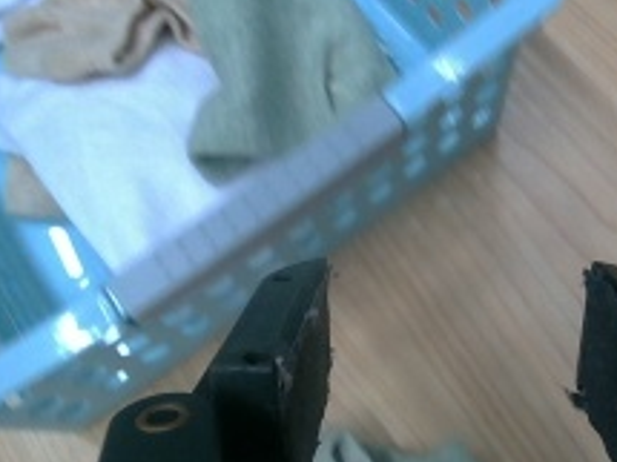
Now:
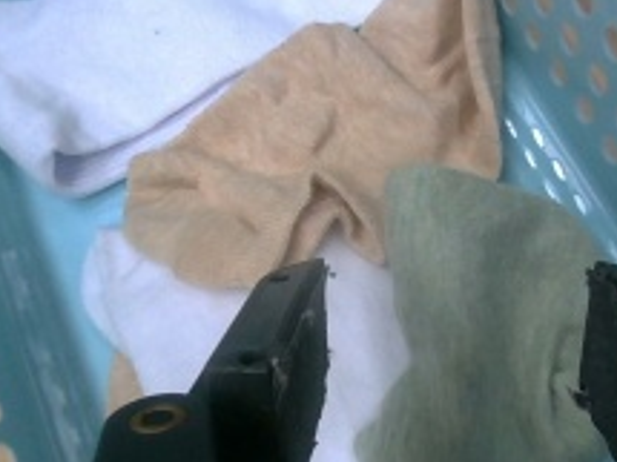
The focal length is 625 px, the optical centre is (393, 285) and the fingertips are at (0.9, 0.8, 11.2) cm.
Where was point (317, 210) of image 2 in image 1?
[149, 16]
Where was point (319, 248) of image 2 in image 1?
[156, 46]
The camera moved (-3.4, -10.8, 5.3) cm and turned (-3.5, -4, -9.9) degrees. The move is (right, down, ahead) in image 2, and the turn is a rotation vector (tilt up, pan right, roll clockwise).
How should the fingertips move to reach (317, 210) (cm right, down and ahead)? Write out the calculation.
Match in image 1: (149, 16)
Lens distortion: small
Corrected for the turn = (149, 16) rotated by (3.5, 4, 9.9) degrees = (244, -59)
Shift in y = -59 − 210 = -269 px
Pixels from centre = -59 − 285 = -344 px
Depth = (focal length × move down − pixels from centre × move ahead) ÷ shift = (625 × (-10.8) − (-344) × 5.3) ÷ (-269) = (-6750 − (-1823.2)) ÷ (-269) = -4926.8 ÷ (-269) = 18.3 cm
Right of the camera = (x − centre x) × depth ÷ focal length = (317 − 393) × 18.3 ÷ 625 = -2.2 cm
Down from the camera = (y − centre y) × depth ÷ focal length = (210 − 285) × 18.3 ÷ 625 = -2.2 cm
From the fingertips = (right, down, depth) − fingertips = (-2.2, -2.2, 18.3) − (0.9, 0.8, 11.2) = (-3.1, -3.0, 7.1) cm
Is that point where the fingertips would close? no
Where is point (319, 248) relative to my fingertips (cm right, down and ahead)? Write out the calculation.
Match in image 1: (156, 46)
Lens distortion: small
Corrected for the turn = (156, 46) rotated by (3.5, 4, 9.9) degrees = (246, -27)
Shift in y = -27 − 248 = -275 px
Pixels from centre = -27 − 285 = -312 px
Depth = (focal length × move down − pixels from centre × move ahead) ÷ shift = (625 × (-10.8) − (-312) × 5.3) ÷ (-275) = (-6750 − (-1653.6)) ÷ (-275) = -5096.4 ÷ (-275) = 18.5 cm
Right of the camera = (x − centre x) × depth ÷ focal length = (319 − 393) × 18.5 ÷ 625 = -2.2 cm
Down from the camera = (y − centre y) × depth ÷ focal length = (248 − 285) × 18.5 ÷ 625 = -1.1 cm
From the fingertips = (right, down, depth) − fingertips = (-2.2, -1.1, 18.5) − (0.9, 0.8, 11.2) = (-3.1, -1.9, 7.3) cm
Is that point where the fingertips would close? no
